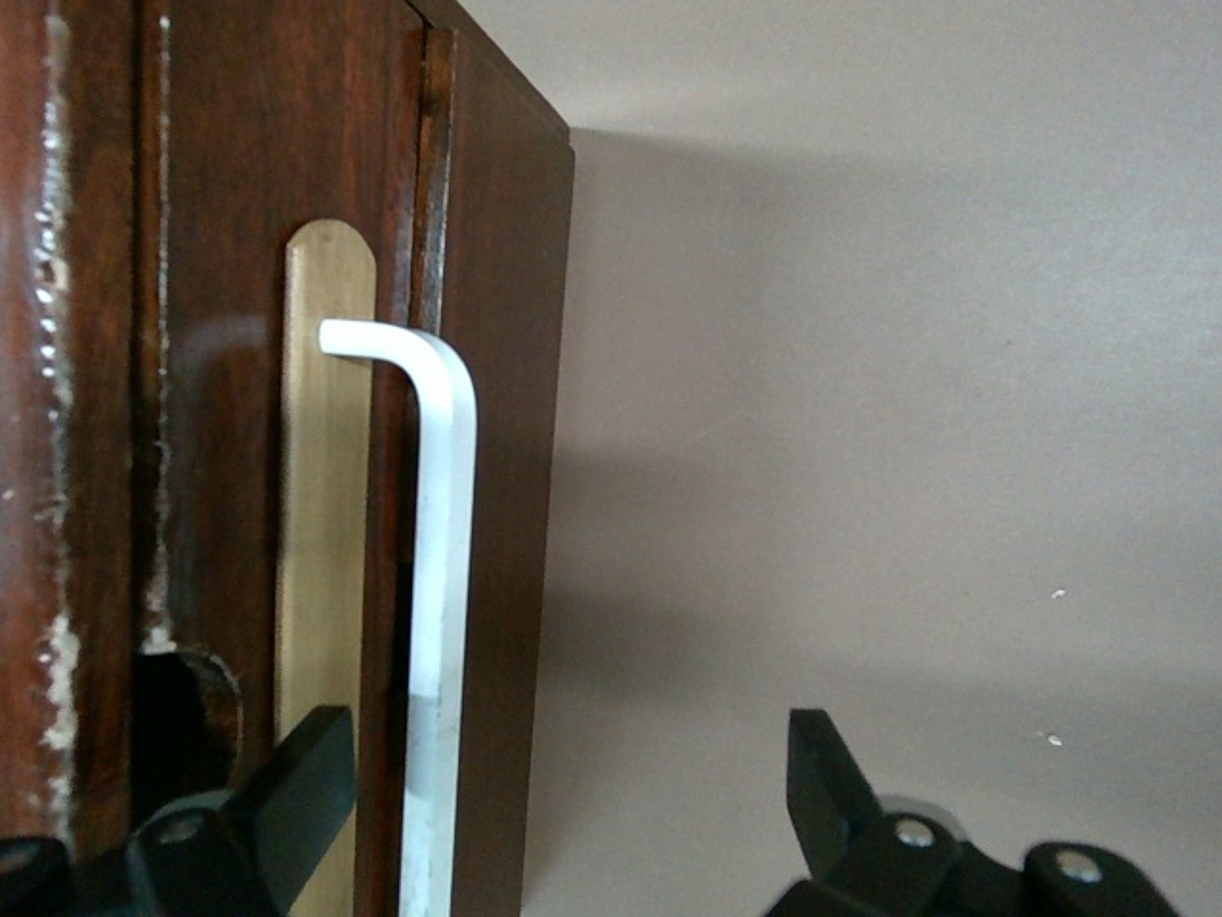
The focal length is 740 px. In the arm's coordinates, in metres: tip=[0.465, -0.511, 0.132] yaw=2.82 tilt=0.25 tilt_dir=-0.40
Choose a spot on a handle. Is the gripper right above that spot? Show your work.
Handle: at (440, 373)
Spot straight below the gripper: (679, 595)
Error right in the image ~ -0.021 m
Error up in the image ~ 0.083 m
Image right, in the arm's axes = (cos(yaw), sin(yaw)) = (cos(2.82), sin(2.82)) = (-0.949, 0.316)
Image up, in the arm's axes = (-sin(yaw), cos(yaw)) = (-0.316, -0.949)
Move = error right * image right + error up * image up = -0.021 * (-0.949, 0.316) + 0.083 * (-0.316, -0.949) = (-0.006, -0.085) m
Goal = tip + move = (0.465, -0.511) + (-0.006, -0.085) = (0.459, -0.596) m
Distance to move = sqrt((-0.006)**2 + (-0.085)**2) = 0.085 m
Lined up (within 0.02 m)? 0.085 >= 0.02, so no
